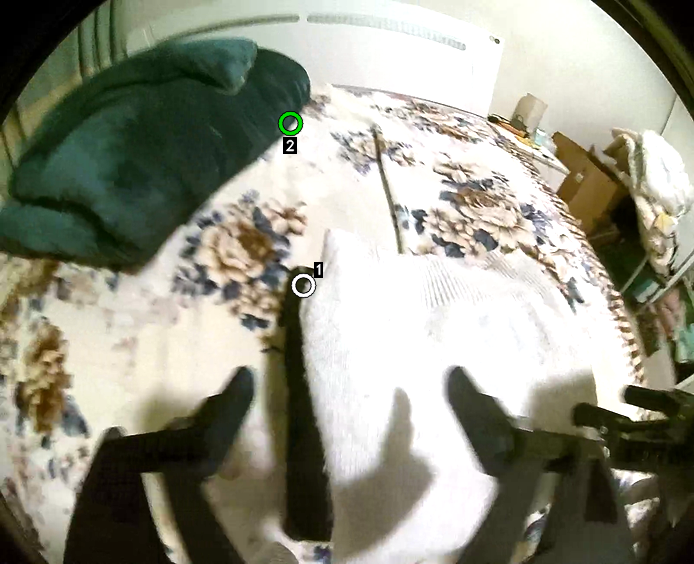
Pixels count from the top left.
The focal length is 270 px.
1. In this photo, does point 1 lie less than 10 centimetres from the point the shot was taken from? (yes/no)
No
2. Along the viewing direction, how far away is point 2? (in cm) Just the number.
50.6
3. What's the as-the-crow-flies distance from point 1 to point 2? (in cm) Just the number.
48.1
